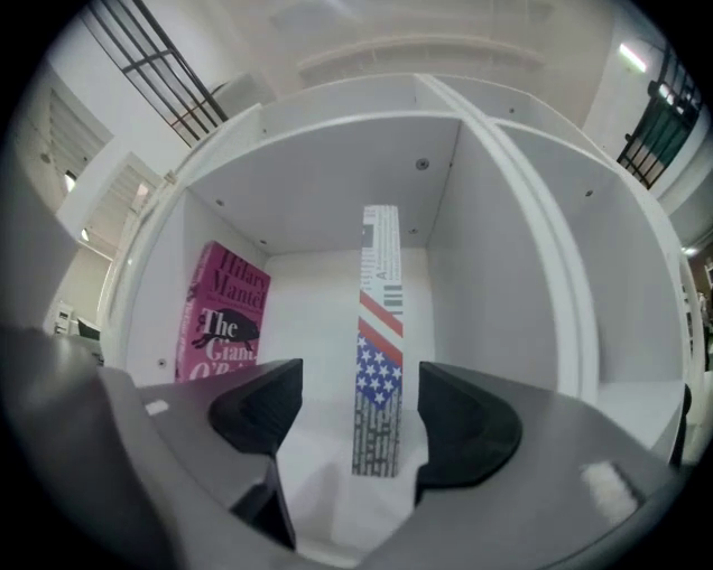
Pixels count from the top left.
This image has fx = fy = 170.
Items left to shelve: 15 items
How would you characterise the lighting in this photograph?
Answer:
Bright indoor lighting
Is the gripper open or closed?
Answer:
The gripper is open, with its two fingers apart.
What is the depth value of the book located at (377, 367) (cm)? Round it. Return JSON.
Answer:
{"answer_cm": 12}
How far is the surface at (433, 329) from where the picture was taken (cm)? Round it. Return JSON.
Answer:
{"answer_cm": 28}
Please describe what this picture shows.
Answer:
A wide-angle view shows a gripper in front of a white shelf compartment, with a pink book standing on the left and a narrow item bearing a stars-and-stripes design between the gripper's fingers.
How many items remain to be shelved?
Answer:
There are 15 items left to shelve.
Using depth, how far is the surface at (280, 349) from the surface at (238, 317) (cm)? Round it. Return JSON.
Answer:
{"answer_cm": 11}
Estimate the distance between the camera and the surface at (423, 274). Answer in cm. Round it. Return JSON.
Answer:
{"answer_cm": 31}
